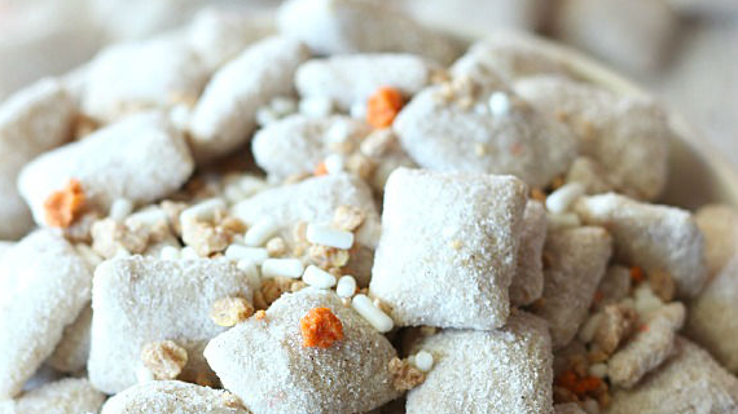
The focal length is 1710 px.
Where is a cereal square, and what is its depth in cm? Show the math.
Position in the image: (302, 369)
Opposite edges: (214, 369), (387, 366)
Apparent span = √((387 − 214)² + (369 − 366)²) = 173 px
Actual span ≈ 2.3 cm
Depth = focal length × actual span ÷ apparent span = 1710 × 2.3 ÷ 173 = 22.7 cm
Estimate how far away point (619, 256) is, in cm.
25.4
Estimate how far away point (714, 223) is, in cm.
26.7
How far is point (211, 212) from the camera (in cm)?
25.0
